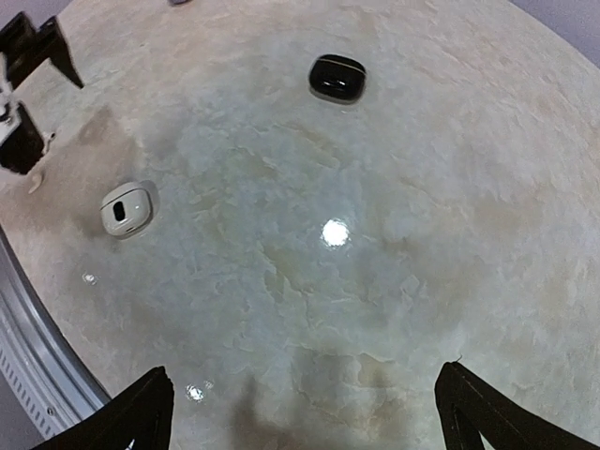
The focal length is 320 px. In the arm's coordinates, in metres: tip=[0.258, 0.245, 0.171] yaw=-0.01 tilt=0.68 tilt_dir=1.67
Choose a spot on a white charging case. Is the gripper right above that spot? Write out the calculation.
White charging case: pixel (126, 211)
Where the gripper would land: (322, 335)
Gap right in the image ≈ -0.175 m
Gap up in the image ≈ 0.106 m
Image right, in the arm's axes = (cos(yaw), sin(yaw)) = (cos(-0.01), sin(-0.01)) = (1.000, -0.010)
Image up, in the arm's axes = (-sin(yaw), cos(yaw)) = (0.010, 1.000)
Move = gap right · image right + gap up · image up = -0.175 · (1.000, -0.010) + 0.106 · (0.010, 1.000) = (-0.174, 0.108) m
Goal = tip + move = (0.258, 0.245) + (-0.174, 0.108) = (0.084, 0.353) m
Distance to move = √((-0.174)² + 0.108²) = 0.205 m
Lined up (within 0.02 m)? 0.205 ≥ 0.02, so no
